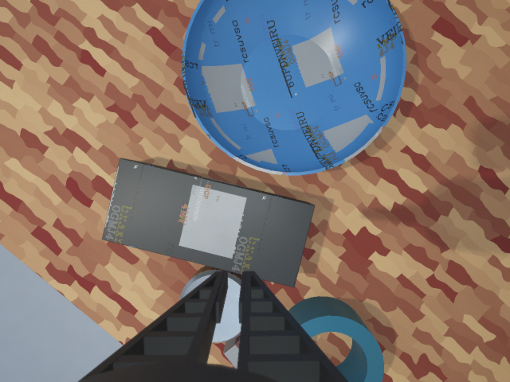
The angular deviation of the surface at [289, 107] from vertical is 90 deg.
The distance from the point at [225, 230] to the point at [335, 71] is 8.8 inches.
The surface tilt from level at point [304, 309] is 90 deg.
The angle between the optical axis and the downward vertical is 3 deg.
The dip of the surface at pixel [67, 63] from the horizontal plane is 0 deg.
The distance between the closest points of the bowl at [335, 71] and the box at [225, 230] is 0.9 inches.
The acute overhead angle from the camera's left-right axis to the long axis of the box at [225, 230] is 14 deg.
